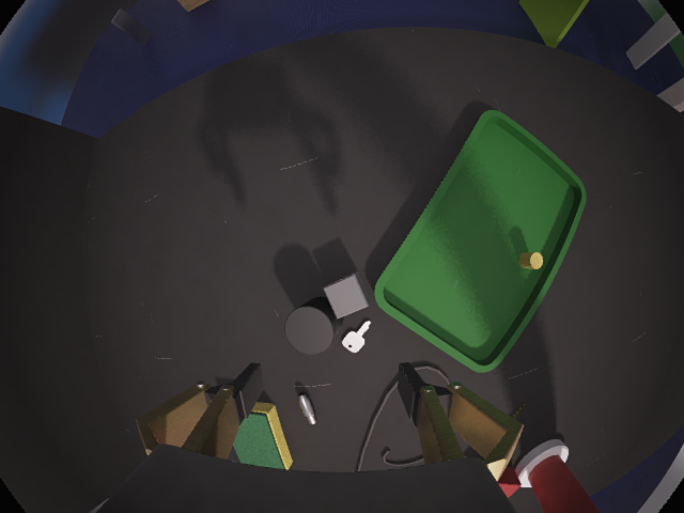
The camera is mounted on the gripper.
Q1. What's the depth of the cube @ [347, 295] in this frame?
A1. 222 mm

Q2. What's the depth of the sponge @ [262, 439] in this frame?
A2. 244 mm

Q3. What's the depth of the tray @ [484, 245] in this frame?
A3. 226 mm

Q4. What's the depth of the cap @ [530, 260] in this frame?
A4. 195 mm

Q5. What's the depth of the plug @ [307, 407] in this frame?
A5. 249 mm

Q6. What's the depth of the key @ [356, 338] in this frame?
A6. 249 mm

